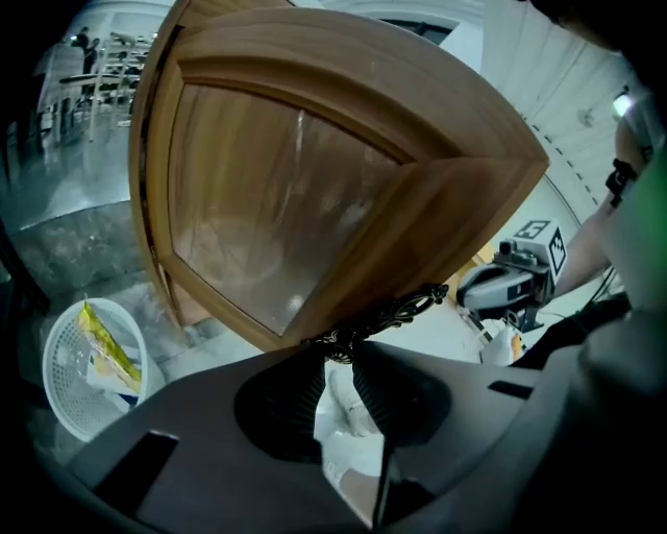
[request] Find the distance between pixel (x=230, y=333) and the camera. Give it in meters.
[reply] 0.492m
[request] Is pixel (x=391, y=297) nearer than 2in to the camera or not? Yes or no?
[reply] No
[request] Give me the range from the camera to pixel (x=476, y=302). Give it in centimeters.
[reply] 14.7cm
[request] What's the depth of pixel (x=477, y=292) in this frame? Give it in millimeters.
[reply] 147mm
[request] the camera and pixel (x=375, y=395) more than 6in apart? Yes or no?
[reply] No
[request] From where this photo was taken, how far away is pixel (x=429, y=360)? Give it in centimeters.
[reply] 6.1cm
